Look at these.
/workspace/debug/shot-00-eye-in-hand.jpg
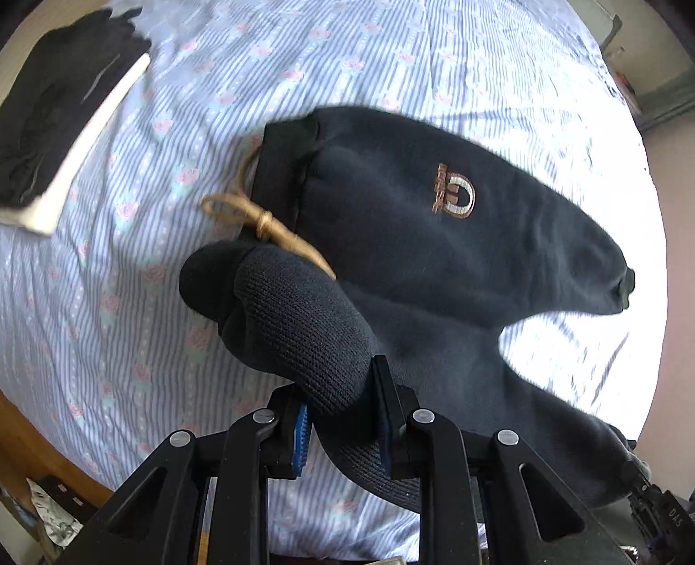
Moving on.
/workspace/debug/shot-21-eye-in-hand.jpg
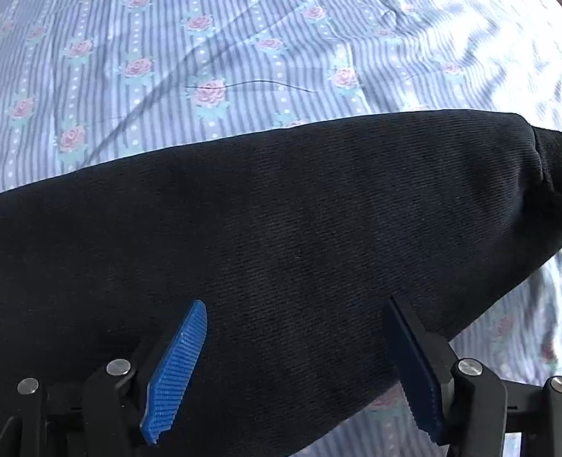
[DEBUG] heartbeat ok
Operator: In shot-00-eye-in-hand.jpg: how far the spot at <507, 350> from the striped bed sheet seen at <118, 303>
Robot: approximately 367 mm
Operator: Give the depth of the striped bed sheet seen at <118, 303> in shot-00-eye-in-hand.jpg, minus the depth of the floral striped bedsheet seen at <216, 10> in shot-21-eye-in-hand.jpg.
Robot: -58 mm
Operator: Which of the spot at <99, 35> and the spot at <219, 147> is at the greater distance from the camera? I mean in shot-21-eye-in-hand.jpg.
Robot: the spot at <99, 35>
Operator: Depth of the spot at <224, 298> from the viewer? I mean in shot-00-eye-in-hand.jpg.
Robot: approximately 112 mm
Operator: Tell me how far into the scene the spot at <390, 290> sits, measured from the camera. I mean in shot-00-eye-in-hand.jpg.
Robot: approximately 192 mm
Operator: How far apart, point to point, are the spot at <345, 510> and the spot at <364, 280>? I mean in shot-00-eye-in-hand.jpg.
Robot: approximately 225 mm
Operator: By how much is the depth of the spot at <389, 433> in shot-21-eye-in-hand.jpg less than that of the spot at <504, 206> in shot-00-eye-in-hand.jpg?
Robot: 45 mm
